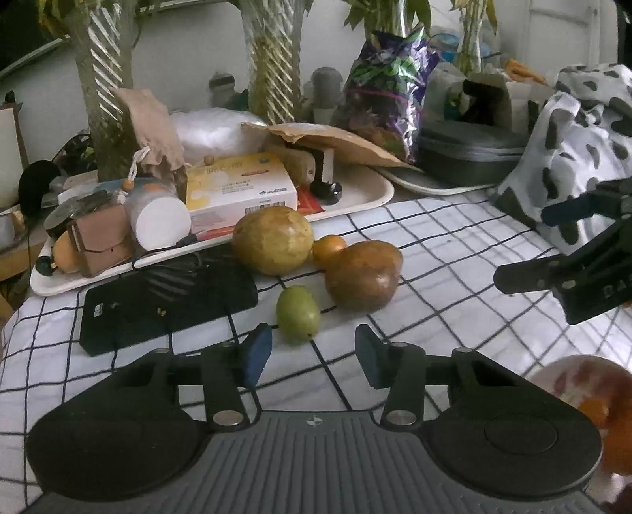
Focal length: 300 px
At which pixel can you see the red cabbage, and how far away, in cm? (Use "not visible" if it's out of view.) not visible
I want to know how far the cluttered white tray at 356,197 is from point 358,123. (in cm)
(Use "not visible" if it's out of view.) 12.0
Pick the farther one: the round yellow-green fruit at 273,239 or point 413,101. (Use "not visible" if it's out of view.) point 413,101
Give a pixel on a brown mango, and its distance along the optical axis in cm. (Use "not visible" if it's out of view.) 363,274, 18.7 cm
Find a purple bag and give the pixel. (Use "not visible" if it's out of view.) 391,91
